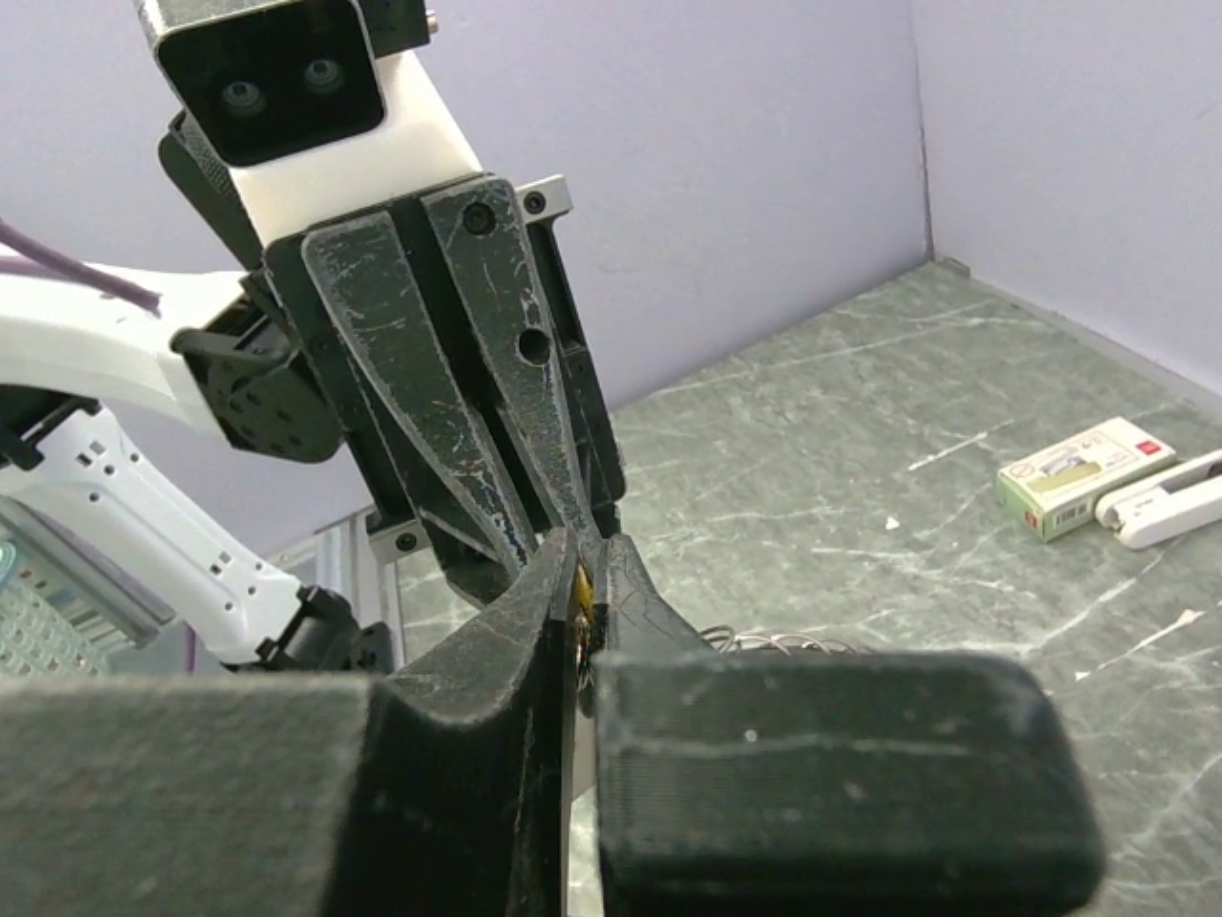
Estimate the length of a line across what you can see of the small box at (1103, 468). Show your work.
True span ≈ 11.9 cm
Edge pixels: (1011, 511), (1162, 441)
Span in pixels = √((1162 − 1011)² + (511 − 441)²) = 166 px
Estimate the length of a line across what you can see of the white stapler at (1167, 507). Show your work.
True span ≈ 4.4 cm
Edge pixels: (1155, 475), (1178, 534)
Span in pixels = √((1178 − 1155)² + (534 − 475)²) = 63 px
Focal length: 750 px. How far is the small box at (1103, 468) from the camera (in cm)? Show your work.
Distance = focal length × true span / span in pixels = 750 × 11.9 / 166 = 53.8 cm
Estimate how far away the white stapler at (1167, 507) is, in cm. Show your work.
Distance = focal length × true span / span in pixels = 750 × 4.4 / 63 = 52.4 cm
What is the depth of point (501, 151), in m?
0.710
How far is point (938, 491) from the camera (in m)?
0.637
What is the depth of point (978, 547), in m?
0.585
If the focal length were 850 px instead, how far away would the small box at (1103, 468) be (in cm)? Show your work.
Distance = focal length × true span / span in pixels = 850 × 11.9 / 166 = 60.9 cm
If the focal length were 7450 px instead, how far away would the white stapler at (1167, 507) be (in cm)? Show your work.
Distance = focal length × true span / span in pixels = 7450 × 4.4 / 63 = 520.3 cm
